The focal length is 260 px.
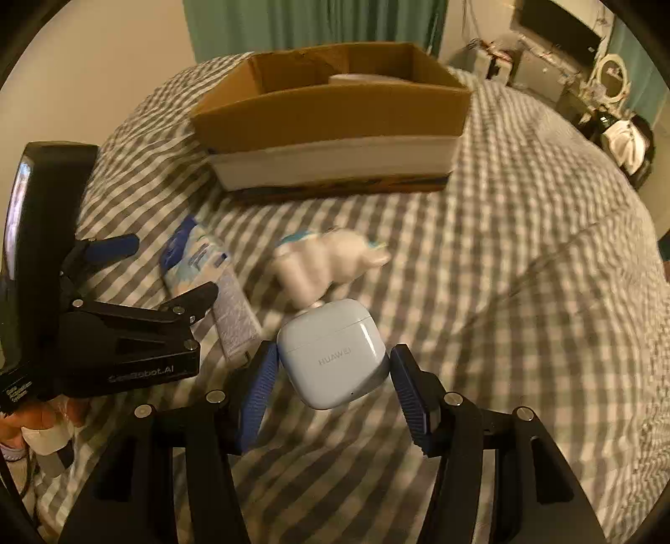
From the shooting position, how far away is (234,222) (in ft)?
0.75

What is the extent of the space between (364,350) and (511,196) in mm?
241

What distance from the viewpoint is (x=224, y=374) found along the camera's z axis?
0.16 meters

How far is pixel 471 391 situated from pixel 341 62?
1.240 ft

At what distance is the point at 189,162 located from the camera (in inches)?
9.06

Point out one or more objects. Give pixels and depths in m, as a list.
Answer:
- pale blue earbud case (330, 356): 0.107 m

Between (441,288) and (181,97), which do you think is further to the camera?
(181,97)

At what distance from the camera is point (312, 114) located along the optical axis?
0.15m

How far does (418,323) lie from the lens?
17.9 cm

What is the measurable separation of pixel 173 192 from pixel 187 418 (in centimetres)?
23.9

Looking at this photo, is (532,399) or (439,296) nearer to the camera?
(532,399)

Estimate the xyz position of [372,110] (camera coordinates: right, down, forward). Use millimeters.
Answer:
(28, -122, 153)

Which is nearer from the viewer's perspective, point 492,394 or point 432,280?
point 492,394

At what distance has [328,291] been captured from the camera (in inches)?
7.43

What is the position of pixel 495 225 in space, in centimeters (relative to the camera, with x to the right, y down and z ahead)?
(15.4, -5.2, 20.7)

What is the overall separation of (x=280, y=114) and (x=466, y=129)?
27.1 centimetres

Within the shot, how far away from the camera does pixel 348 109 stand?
153 mm

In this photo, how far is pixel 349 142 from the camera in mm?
180
